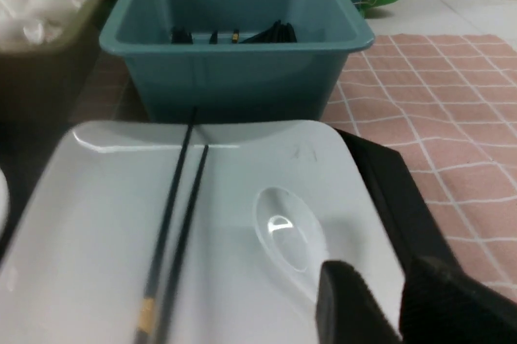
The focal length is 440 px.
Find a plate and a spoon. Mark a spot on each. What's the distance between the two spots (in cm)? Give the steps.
Plate: pixel (63, 299), depth: about 26.7 cm
Spoon: pixel (288, 228), depth: about 28.8 cm
Gap in the image plane: about 14.5 cm
Depth gap = 28.8 - 26.7 = 2.1 cm
Straight-line distance = sqrt(gap in the image plane^2 + depth gap^2) = sqrt(14.5^2 + 2.1^2) = 14.7 cm
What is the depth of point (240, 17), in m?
0.599
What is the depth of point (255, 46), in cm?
34.9
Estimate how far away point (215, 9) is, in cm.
59.4
